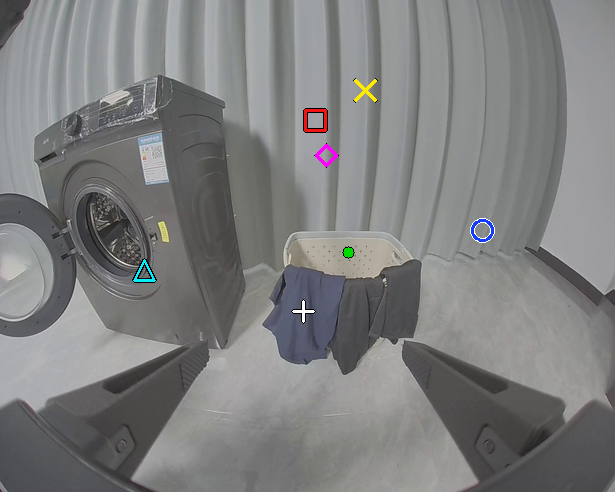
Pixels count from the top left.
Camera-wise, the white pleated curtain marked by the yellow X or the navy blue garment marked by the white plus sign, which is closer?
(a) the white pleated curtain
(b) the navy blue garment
(b)
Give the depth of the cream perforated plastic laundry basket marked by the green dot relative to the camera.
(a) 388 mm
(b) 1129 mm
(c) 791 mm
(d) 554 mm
(c)
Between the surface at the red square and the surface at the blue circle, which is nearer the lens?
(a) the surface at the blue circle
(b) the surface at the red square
(b)
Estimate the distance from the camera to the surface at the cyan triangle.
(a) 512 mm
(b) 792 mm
(a)
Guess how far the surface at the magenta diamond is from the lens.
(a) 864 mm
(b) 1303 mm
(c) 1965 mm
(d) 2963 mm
(a)
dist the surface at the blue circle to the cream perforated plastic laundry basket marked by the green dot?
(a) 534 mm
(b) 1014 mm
(b)
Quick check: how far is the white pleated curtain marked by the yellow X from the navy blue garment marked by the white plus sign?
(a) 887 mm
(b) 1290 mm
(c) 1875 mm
(a)
